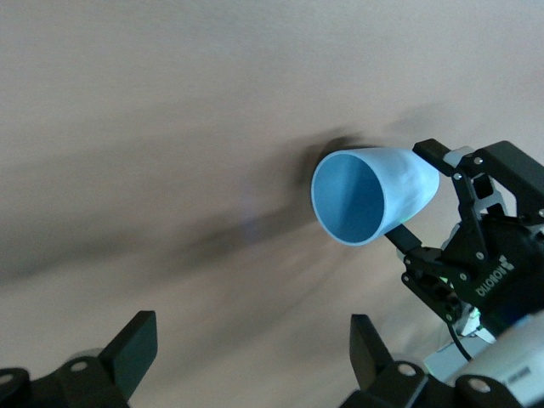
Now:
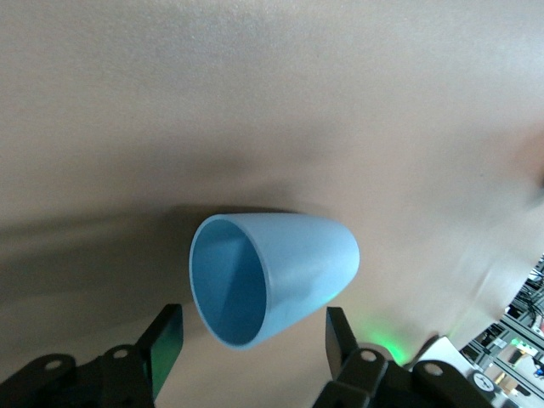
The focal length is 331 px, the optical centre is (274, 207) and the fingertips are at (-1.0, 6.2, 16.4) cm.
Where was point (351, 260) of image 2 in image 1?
[435, 182]
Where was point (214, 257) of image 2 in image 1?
[333, 181]
